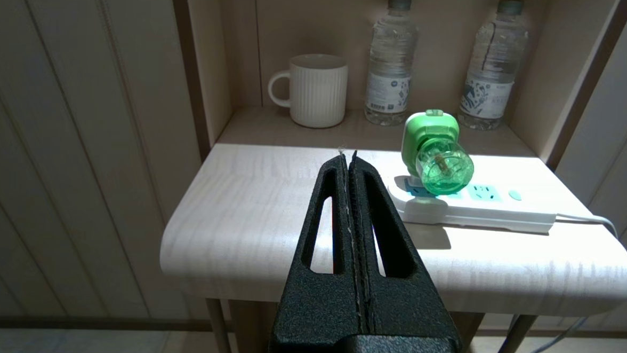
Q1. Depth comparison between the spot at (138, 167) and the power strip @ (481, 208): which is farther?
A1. the spot at (138, 167)

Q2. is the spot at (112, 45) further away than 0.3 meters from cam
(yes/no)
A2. yes

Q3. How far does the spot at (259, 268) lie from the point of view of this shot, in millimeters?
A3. 337 millimeters

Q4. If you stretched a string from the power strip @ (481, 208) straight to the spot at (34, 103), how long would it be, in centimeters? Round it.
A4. 82 centimeters

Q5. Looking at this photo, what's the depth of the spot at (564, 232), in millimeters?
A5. 352 millimeters

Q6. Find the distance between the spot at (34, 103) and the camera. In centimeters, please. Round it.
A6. 69 centimeters

